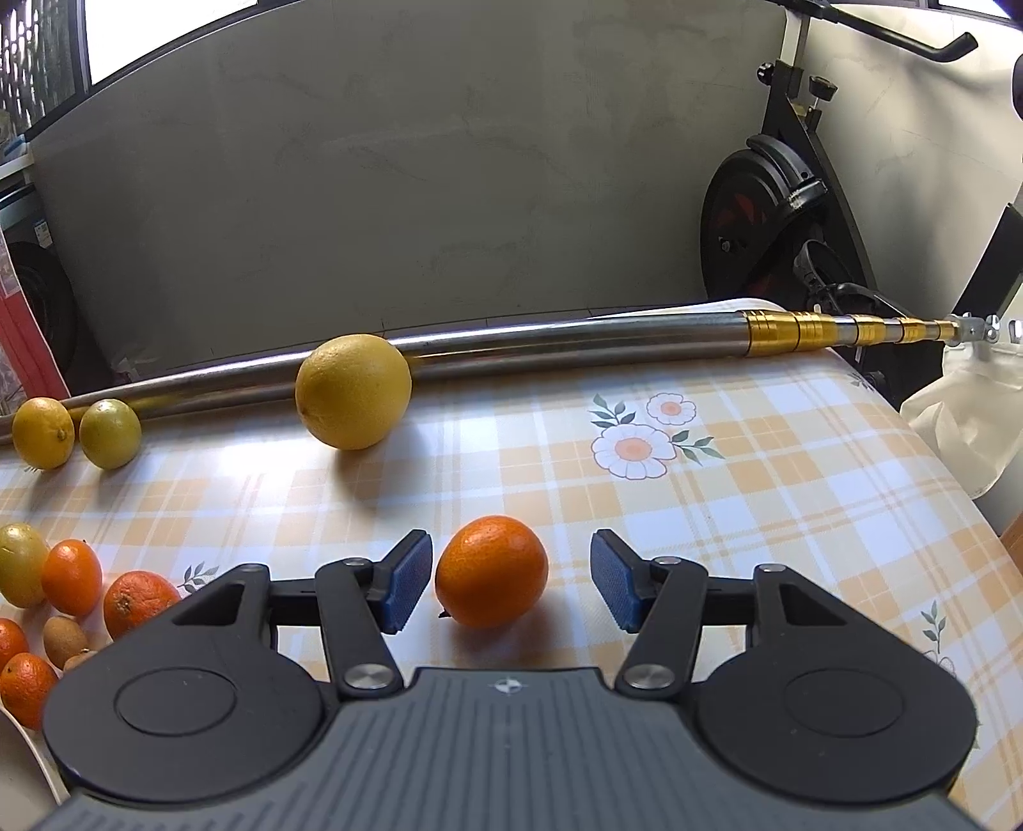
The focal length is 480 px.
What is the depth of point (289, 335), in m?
1.316
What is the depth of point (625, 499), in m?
0.198
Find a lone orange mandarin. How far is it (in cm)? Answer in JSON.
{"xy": [491, 571], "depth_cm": 14.0}
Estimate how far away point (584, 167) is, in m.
1.082
